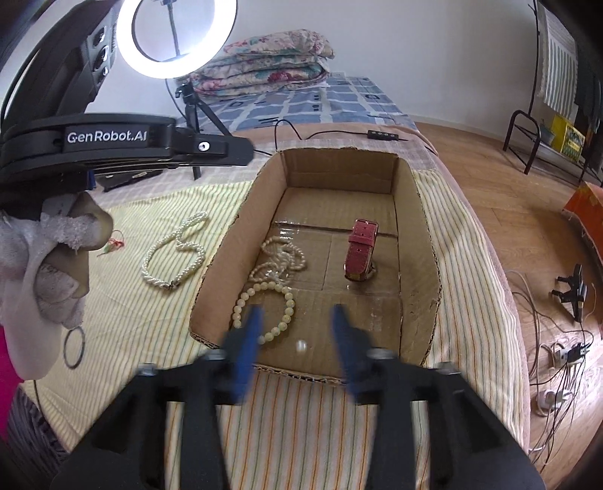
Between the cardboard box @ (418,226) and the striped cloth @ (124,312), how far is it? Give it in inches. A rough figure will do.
~14 in
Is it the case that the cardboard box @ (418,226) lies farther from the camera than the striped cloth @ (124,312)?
no
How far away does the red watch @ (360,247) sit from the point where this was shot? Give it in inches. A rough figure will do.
~7 in
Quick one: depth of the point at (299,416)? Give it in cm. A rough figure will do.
~15 cm
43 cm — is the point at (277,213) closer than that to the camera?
yes
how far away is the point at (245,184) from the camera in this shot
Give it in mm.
~358 mm
